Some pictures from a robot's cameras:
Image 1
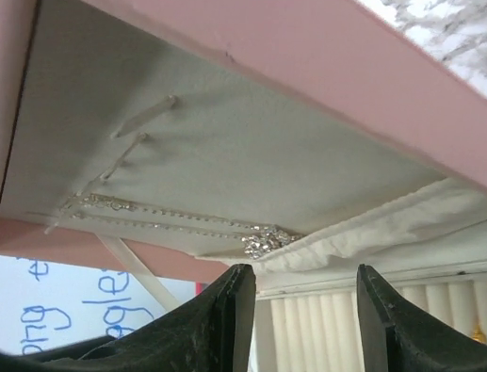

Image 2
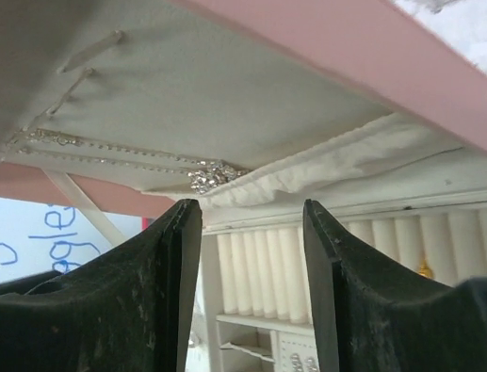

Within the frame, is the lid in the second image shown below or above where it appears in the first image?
above
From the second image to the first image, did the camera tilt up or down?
up
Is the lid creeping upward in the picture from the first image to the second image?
yes
